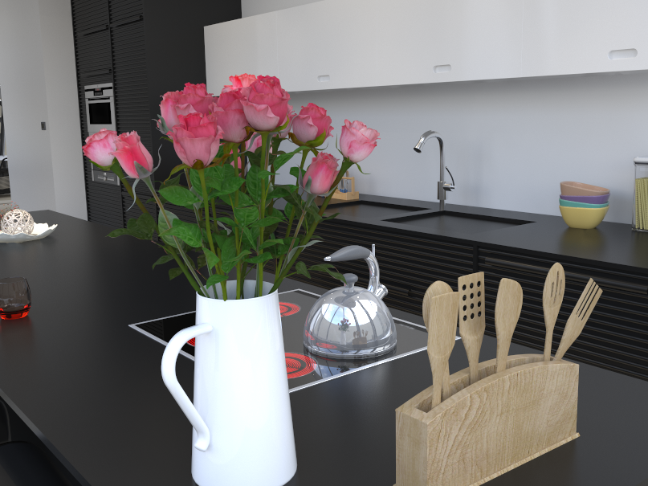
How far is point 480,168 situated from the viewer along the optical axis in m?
3.89

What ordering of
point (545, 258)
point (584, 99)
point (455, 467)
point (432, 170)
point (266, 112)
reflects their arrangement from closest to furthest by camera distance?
point (266, 112) → point (455, 467) → point (545, 258) → point (584, 99) → point (432, 170)

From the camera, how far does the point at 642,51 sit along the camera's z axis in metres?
2.78

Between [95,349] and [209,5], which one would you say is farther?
[209,5]

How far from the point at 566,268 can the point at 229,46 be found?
3220mm

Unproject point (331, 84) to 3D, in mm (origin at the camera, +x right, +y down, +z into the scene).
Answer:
(42, -941, 4228)

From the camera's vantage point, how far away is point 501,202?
3.81 metres

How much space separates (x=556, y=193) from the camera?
140 inches

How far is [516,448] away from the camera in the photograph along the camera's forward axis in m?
1.11

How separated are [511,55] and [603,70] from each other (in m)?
0.45

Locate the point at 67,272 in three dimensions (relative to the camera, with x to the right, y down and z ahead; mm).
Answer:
(-906, 105, 2488)

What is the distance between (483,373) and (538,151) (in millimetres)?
2708

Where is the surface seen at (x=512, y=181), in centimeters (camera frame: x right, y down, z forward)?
(98, -32, 374)

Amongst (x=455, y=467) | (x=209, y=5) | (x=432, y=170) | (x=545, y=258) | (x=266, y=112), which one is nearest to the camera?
(x=266, y=112)

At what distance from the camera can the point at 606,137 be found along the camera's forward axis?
331 centimetres

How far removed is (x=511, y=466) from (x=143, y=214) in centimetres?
67

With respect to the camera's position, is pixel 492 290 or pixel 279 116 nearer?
pixel 279 116

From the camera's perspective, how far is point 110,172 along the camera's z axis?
5831 millimetres

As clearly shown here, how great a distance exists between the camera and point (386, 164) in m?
4.44

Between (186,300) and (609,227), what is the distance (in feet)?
6.57

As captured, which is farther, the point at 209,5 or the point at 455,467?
the point at 209,5

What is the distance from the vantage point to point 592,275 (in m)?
2.56

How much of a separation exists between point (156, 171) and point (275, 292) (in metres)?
4.35
